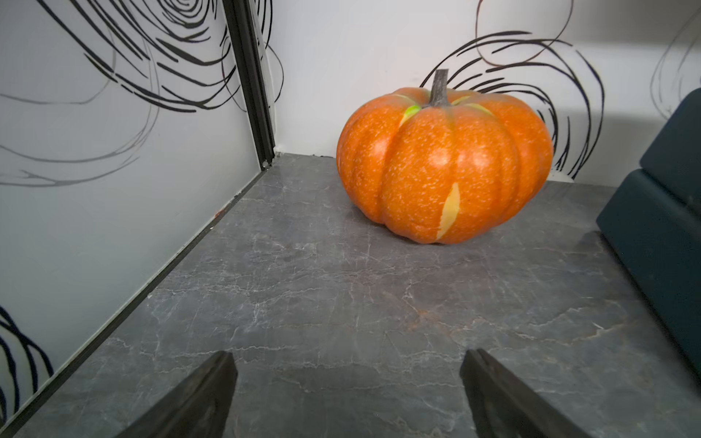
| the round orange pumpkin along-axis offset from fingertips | 142 millimeters. |
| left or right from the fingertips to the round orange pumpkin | Right. |
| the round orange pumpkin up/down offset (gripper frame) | 41 millimeters up. |
